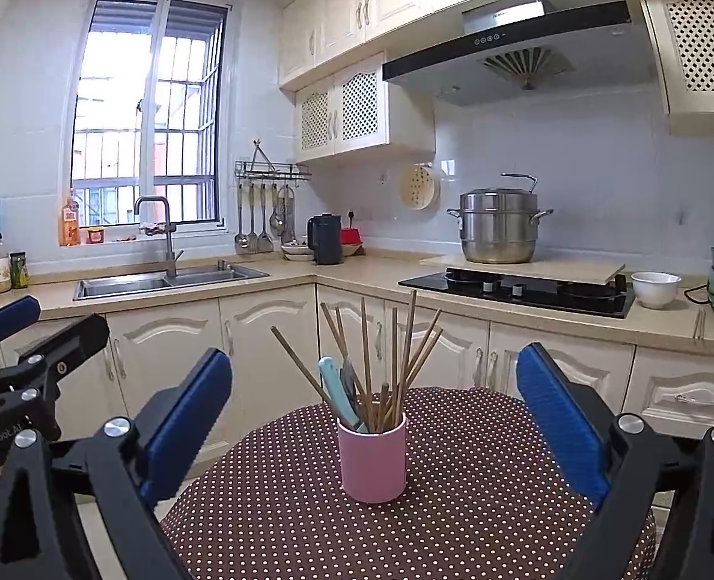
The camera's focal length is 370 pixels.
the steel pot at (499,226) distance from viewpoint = 43.7 inches
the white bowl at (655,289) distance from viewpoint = 28.5 inches
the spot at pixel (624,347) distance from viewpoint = 26.4 inches
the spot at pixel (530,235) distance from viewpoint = 43.6 inches
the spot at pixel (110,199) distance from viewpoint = 59.2 inches
